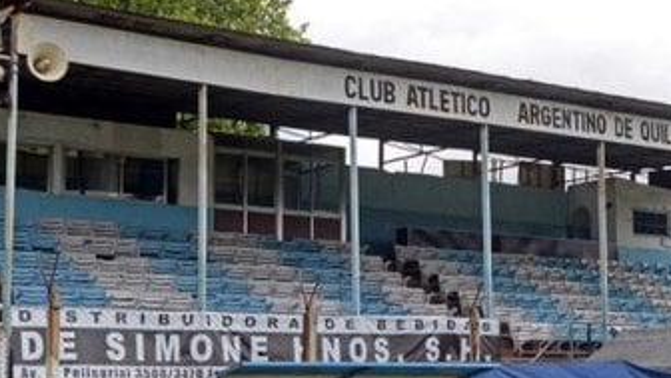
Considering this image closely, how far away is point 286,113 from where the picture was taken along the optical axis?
115ft

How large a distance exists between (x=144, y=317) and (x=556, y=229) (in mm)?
20857

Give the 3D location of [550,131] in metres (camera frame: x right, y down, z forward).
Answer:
(5.11, -1.38, 35.65)

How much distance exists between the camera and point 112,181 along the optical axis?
3462cm

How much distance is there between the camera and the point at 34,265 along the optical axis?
29.2 metres

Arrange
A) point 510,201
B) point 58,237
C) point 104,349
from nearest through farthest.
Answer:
point 104,349 < point 58,237 < point 510,201

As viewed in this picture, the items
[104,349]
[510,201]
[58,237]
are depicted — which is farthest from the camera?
[510,201]

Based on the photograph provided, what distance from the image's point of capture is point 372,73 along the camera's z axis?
32.4 metres

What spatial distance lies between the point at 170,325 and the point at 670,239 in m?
24.1

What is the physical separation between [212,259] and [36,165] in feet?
14.3

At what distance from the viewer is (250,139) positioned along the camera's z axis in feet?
124

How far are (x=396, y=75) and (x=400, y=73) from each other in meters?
0.10

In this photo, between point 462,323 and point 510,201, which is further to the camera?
point 510,201

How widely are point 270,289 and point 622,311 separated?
1079 centimetres

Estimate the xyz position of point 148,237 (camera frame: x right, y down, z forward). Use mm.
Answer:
(-4072, 1048, 33405)

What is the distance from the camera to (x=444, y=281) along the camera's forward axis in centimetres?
3655

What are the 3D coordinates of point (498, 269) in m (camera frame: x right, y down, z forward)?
(4.22, 2.07, 38.91)

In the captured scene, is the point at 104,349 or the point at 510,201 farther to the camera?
the point at 510,201

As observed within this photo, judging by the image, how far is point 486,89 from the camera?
34382 mm

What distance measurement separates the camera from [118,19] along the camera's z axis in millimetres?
28300

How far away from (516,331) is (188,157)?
870 cm

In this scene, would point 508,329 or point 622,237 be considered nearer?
point 508,329

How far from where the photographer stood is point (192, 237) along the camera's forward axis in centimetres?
3428
